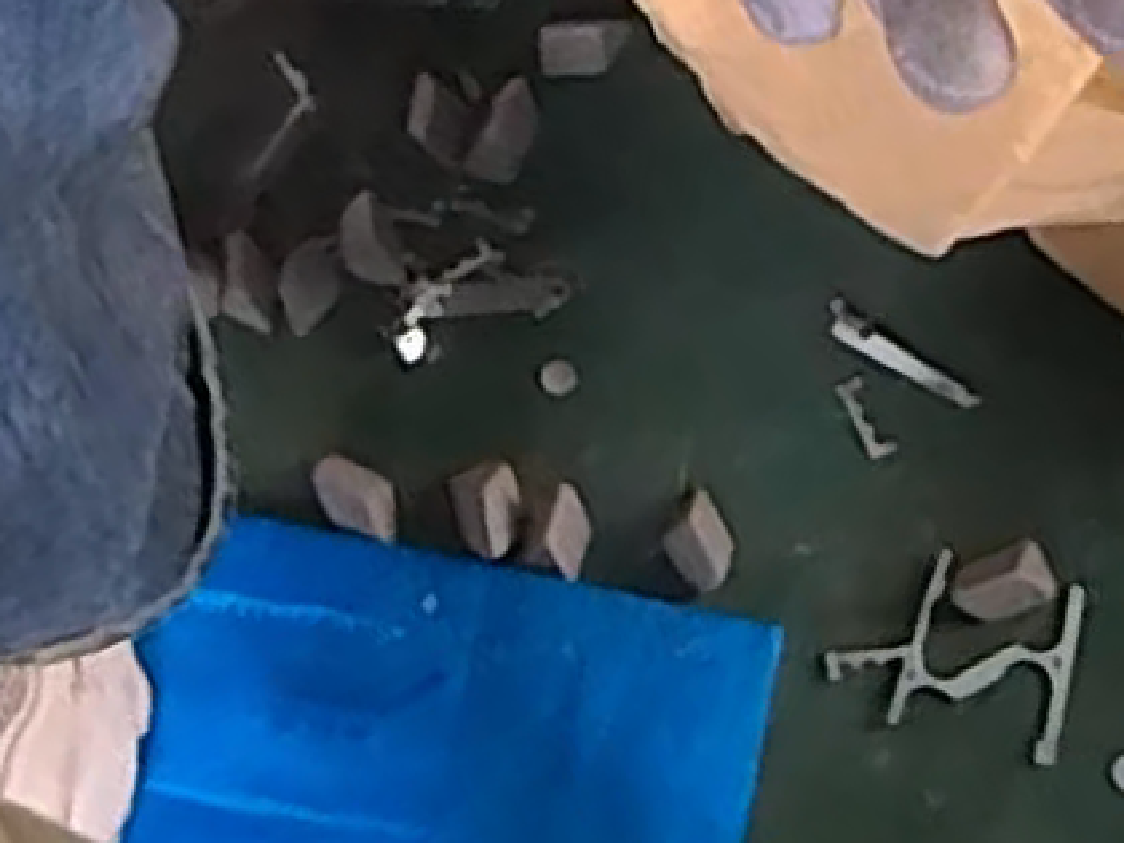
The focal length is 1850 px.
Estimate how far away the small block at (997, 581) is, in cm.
53.9
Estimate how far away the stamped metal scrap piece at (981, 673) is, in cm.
53.9
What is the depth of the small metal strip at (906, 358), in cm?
56.4
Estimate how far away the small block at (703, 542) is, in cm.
54.4
